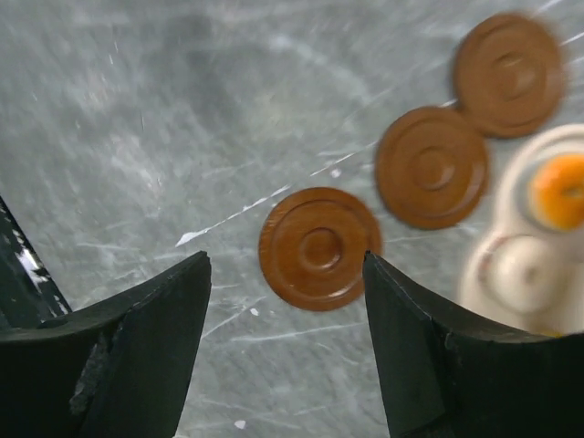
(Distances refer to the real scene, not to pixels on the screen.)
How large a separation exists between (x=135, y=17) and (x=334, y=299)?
11.42 inches

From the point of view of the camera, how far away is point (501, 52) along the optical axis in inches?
12.58

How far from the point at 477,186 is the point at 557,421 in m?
0.316

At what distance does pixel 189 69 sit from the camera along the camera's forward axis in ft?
0.978

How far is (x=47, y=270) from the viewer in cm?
29.7

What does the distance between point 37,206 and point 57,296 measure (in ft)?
0.249

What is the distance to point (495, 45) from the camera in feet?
1.043

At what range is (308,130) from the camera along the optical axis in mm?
314

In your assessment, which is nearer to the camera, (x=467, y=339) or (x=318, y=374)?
(x=467, y=339)

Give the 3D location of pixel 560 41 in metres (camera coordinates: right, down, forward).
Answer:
(0.246, -0.164, 0.334)

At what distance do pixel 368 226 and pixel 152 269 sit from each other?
0.190 meters

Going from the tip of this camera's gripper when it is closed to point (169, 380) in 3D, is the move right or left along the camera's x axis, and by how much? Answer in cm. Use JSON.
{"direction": "left", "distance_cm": 3.2}

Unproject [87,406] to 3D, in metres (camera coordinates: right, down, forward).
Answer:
(-0.040, 0.036, 0.067)

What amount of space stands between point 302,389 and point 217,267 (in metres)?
0.138

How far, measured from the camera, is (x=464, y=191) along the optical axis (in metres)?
0.324

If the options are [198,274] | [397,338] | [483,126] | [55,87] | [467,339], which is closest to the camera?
[467,339]

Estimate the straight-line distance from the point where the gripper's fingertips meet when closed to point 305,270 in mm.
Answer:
172

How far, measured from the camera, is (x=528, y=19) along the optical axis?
319 mm

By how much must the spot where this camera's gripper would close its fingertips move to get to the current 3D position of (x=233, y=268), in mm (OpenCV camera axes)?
(-52, 27, 166)

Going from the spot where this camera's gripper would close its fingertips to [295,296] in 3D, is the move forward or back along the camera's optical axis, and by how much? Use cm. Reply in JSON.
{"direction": "forward", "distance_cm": 17.1}

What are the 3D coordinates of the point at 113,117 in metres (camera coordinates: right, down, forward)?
(-0.152, -0.082, 0.294)

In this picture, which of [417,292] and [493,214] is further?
[493,214]

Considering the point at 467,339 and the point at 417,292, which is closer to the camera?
the point at 467,339

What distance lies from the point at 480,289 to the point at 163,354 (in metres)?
0.312

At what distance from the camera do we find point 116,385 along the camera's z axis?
2.92 inches

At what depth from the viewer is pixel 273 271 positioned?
316 mm

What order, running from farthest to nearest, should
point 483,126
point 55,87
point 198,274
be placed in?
point 483,126 → point 55,87 → point 198,274
